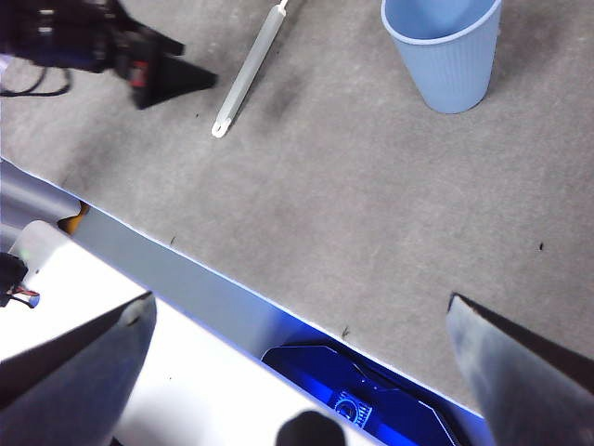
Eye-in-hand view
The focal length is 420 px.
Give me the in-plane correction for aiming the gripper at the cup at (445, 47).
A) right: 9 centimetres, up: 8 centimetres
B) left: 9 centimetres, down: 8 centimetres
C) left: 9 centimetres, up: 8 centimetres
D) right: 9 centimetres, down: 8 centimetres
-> A
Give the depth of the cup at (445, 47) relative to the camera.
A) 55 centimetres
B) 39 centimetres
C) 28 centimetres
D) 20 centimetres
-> C
